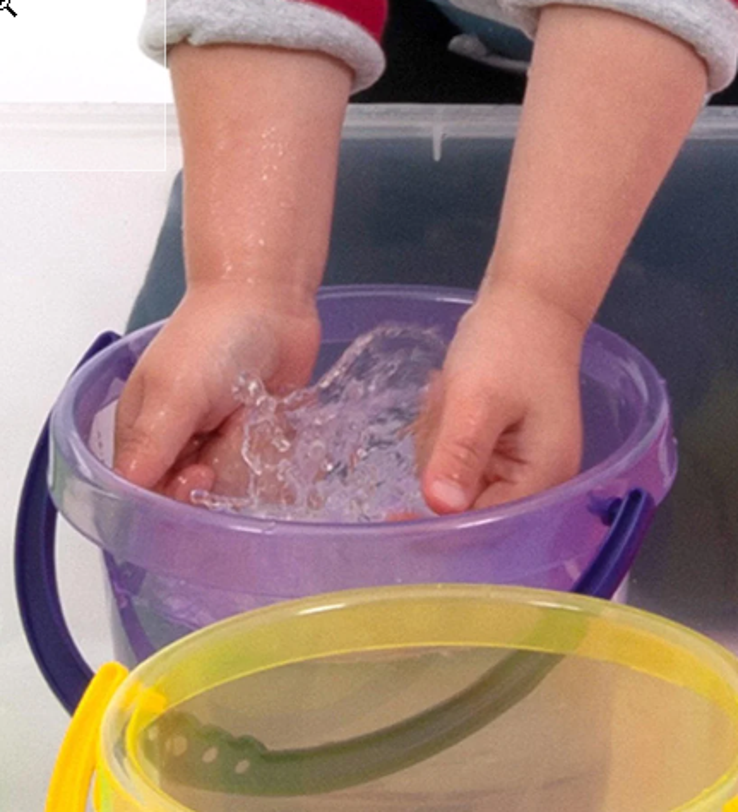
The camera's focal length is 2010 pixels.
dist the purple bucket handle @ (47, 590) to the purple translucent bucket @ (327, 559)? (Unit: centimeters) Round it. Approx. 13 centimetres
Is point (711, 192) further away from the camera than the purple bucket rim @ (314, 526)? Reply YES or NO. YES
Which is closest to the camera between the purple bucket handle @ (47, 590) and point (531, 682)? Point (531, 682)
